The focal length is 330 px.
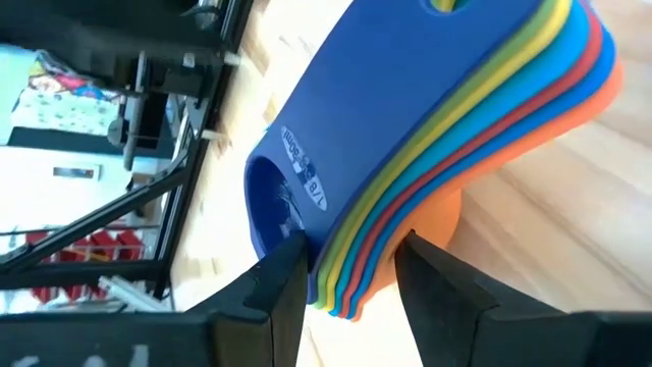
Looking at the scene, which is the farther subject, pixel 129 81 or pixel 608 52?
pixel 129 81

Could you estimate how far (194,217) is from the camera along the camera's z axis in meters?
0.500

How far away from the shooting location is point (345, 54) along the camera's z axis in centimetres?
8.6

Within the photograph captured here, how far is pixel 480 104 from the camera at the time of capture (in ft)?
0.239

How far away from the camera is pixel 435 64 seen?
0.071 metres

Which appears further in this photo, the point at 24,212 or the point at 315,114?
the point at 24,212

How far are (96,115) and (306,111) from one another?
14.587 feet

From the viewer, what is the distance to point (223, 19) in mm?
401

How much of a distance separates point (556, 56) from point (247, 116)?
0.325 m

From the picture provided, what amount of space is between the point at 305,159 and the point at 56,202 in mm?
5539

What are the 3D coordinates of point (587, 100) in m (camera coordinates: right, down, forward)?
(0.055, -0.018, 0.069)

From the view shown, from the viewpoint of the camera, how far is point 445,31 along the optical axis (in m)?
0.069

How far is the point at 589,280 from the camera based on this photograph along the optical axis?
0.107 m

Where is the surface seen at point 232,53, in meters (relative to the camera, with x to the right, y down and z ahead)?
(-0.110, -0.164, 0.403)

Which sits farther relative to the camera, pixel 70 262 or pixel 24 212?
pixel 24 212

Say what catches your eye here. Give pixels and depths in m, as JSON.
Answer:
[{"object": "nested measuring cups", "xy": [447, 121], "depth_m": 0.076}]

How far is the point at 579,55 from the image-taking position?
0.065 metres

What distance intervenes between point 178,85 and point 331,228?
0.398 meters
